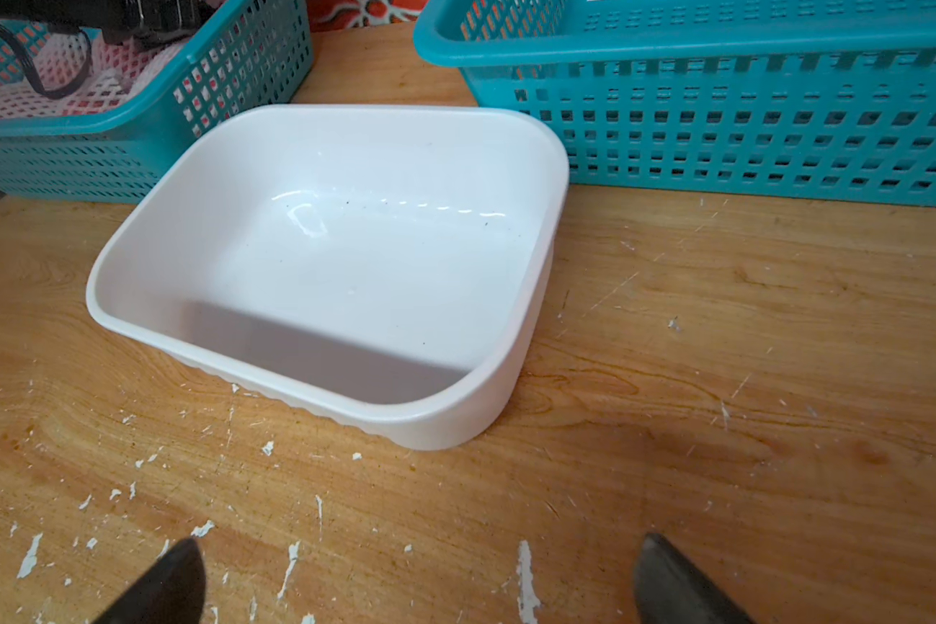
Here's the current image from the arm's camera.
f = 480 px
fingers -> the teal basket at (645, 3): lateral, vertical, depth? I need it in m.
0.173m right, 0.103m up, 0.372m forward

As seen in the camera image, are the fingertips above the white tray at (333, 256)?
no

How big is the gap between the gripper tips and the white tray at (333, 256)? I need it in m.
about 0.244m

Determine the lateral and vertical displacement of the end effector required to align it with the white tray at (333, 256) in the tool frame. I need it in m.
0.061m left, 0.039m down

